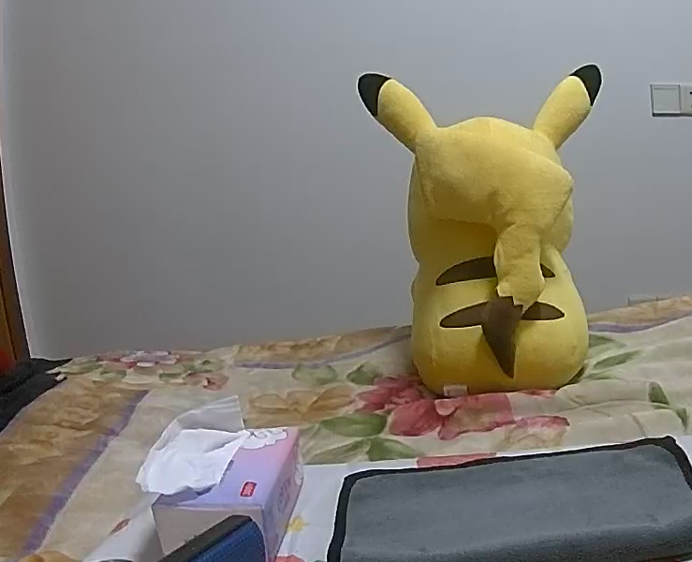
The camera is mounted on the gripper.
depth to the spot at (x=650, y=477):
0.530 m
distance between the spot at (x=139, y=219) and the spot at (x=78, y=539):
1.445 m
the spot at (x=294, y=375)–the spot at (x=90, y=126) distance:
1.233 m
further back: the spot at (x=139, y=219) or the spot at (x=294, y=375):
The spot at (x=139, y=219)
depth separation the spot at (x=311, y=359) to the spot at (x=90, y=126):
0.800 m
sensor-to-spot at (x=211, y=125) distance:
1.865 m
